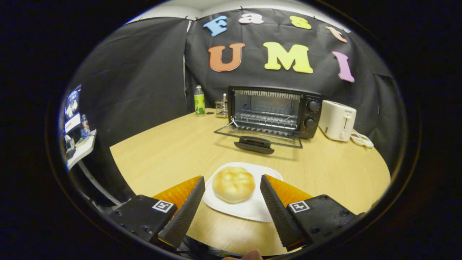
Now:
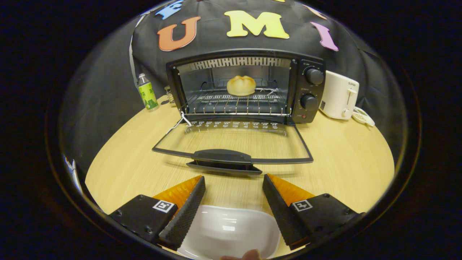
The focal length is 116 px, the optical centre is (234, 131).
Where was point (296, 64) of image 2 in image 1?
[303, 98]
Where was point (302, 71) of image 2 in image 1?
[306, 103]
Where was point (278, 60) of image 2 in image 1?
[295, 95]
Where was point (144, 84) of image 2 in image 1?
[199, 94]
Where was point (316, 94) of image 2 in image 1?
[314, 118]
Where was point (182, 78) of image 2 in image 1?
[235, 98]
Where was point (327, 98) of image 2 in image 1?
[329, 124]
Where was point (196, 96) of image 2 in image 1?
[239, 113]
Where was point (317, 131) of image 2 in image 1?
[317, 146]
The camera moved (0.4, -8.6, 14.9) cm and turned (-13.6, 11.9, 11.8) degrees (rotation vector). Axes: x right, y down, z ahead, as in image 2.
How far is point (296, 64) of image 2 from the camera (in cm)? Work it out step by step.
In image 1: (303, 98)
Lens distortion: too large to triangulate
Estimated depth ≈ 15.7 cm
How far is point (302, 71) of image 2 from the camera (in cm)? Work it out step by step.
In image 1: (306, 103)
Lens distortion: too large to triangulate
Estimated depth ≈ 16.1 cm
